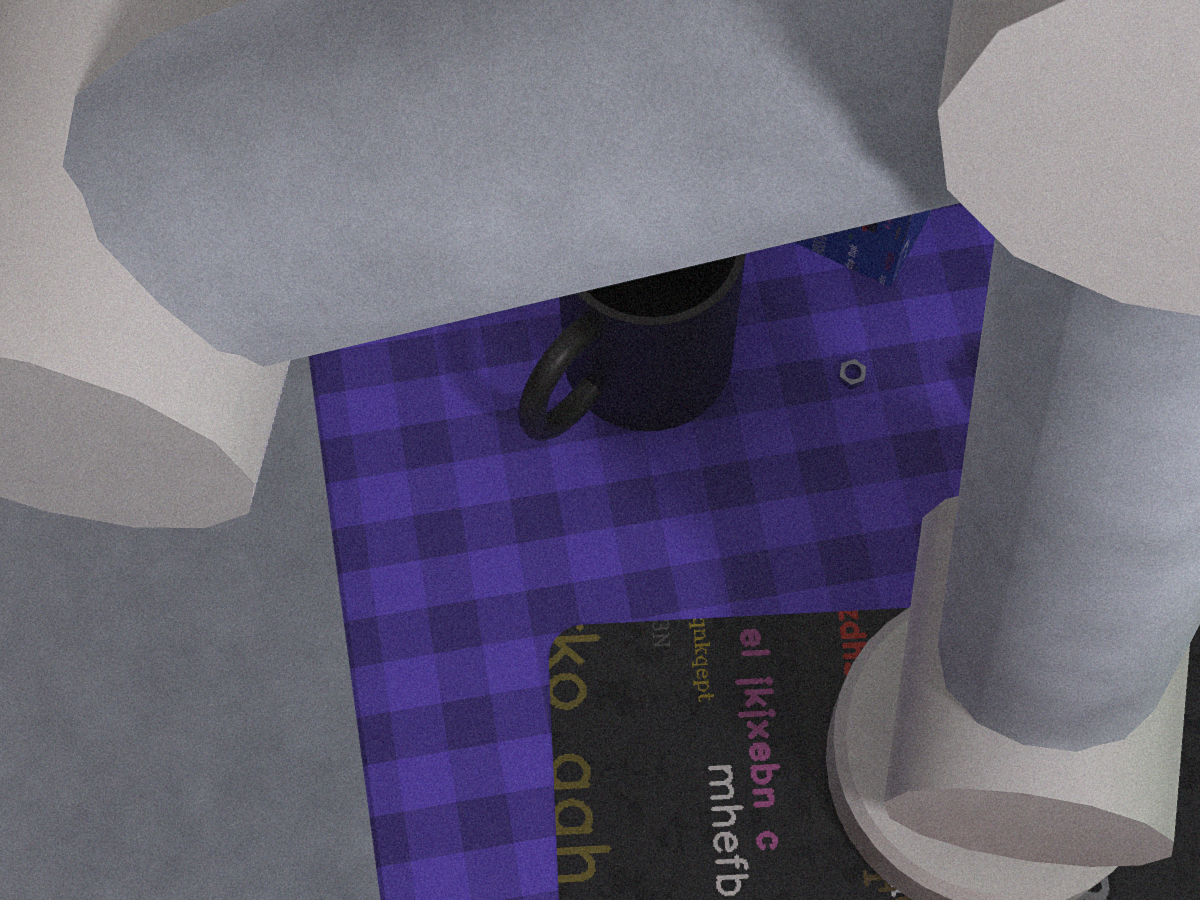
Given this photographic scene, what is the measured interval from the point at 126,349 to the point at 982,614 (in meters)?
0.239

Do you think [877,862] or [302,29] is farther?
[877,862]

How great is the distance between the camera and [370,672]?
2.396ft

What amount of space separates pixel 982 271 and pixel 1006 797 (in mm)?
286

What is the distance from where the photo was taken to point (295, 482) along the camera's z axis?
154.9cm

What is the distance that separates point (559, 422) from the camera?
0.733 meters

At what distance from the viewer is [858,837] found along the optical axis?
2.253 ft

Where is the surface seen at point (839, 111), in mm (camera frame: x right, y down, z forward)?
(34, -48, 278)

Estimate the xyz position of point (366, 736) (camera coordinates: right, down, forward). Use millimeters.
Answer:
(-85, 104, 721)

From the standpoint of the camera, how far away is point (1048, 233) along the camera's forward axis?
27.4 centimetres

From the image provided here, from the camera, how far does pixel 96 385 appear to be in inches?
13.74

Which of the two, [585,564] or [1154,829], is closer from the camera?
[1154,829]

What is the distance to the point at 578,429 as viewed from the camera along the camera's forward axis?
766 millimetres

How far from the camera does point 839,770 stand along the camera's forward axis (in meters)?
0.682

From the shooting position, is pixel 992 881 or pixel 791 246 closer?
pixel 992 881

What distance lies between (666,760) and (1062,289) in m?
0.412

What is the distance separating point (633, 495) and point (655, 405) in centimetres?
3.7
